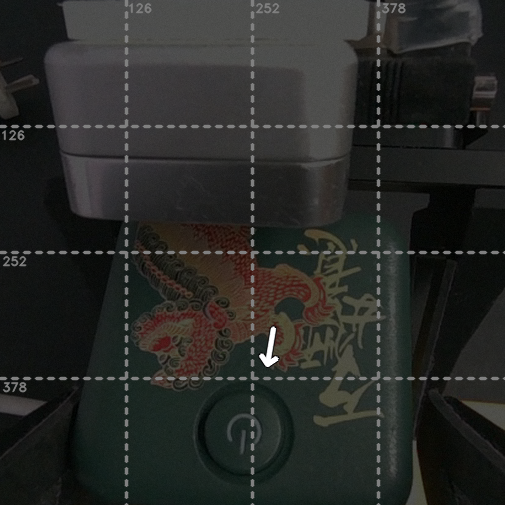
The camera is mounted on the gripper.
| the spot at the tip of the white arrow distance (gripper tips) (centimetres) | 2 |
